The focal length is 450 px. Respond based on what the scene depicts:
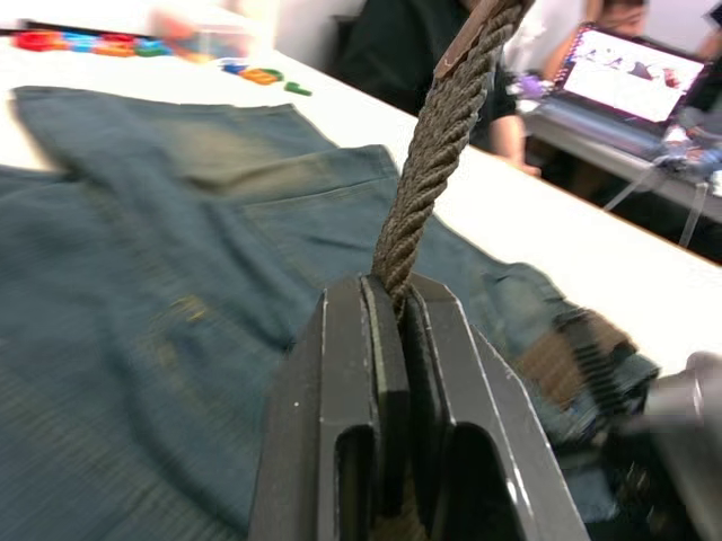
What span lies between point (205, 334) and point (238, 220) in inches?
4.59

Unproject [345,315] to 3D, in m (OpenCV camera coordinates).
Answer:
(-0.002, 0.007, 0.072)

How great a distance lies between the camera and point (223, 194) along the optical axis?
0.345 m

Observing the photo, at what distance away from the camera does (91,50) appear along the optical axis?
1.774 feet

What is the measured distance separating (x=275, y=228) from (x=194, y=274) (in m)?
0.083

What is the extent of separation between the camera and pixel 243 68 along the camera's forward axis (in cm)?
65.7

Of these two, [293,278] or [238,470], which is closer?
[238,470]

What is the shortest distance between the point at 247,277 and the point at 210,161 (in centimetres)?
15.7

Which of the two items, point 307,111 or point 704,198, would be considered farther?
point 704,198

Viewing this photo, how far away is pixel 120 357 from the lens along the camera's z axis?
20.7cm

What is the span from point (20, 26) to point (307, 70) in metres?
0.408

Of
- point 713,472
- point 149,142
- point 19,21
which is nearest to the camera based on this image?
point 713,472

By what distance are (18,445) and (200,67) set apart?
0.580m

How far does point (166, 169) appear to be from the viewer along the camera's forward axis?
338 millimetres

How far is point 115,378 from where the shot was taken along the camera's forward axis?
19.9 cm

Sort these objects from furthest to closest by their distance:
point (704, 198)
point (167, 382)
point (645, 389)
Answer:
point (704, 198) > point (167, 382) > point (645, 389)

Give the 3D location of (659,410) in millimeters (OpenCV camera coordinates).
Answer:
(96, 45, 139)

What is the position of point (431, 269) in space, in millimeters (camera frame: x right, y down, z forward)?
(58, 0, 350)

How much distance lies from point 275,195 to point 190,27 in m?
0.395

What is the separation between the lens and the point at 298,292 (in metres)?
0.277

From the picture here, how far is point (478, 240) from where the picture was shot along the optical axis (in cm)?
42.3

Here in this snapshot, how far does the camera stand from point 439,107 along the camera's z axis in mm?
87

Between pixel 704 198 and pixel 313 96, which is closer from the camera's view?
pixel 313 96
